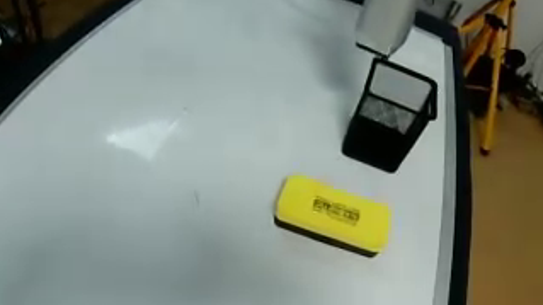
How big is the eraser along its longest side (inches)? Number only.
4.4
